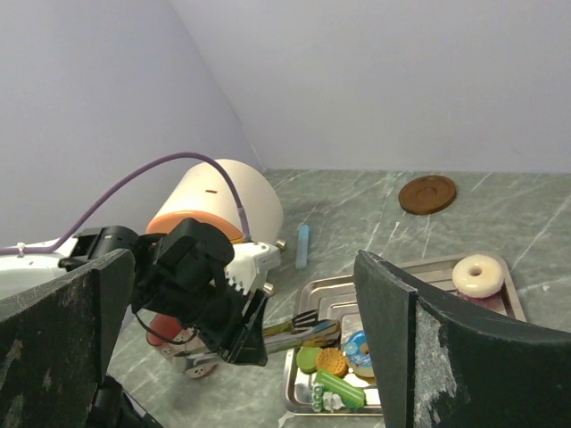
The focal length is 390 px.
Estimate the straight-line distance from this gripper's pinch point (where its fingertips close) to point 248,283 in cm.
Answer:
35.5

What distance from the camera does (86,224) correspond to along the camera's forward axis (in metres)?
0.828

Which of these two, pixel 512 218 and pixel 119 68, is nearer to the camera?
pixel 512 218

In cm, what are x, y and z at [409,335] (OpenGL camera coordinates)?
(3.0, -3.0, -9.8)

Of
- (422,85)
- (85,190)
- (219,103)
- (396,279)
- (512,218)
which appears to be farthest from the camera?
(219,103)

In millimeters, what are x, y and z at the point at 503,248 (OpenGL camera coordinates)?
(349, -55, -645)

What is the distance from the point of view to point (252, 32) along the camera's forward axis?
2.926ft

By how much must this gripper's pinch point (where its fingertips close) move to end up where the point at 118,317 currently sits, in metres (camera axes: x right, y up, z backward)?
(-0.042, -0.019, 0.016)

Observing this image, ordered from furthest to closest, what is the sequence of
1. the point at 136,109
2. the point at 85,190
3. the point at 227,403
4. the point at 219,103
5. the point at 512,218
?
the point at 219,103 → the point at 136,109 → the point at 85,190 → the point at 512,218 → the point at 227,403

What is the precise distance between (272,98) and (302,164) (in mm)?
205

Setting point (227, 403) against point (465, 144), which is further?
point (465, 144)

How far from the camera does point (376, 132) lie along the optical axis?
2.909ft

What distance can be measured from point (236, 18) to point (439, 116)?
50.3cm

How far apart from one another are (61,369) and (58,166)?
2.689 ft

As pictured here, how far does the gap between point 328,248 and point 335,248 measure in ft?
0.046

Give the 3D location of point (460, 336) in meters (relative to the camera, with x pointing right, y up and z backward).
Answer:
(0.032, -0.023, -0.074)

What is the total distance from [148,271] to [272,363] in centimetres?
33.5

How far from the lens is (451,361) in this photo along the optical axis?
78 millimetres

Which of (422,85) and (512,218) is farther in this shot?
(422,85)

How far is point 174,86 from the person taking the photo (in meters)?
0.972

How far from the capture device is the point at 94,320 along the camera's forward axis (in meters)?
0.111

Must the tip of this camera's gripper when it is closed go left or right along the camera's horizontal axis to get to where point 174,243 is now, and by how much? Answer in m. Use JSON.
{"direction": "left", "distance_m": 0.103}

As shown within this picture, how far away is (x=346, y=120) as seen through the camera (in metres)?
0.912

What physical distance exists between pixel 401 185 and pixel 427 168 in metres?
0.068

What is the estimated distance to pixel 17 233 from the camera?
0.732m

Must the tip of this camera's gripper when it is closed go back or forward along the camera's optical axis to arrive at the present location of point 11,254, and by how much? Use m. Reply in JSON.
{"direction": "forward", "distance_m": 0.264}

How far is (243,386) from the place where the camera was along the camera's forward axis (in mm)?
651
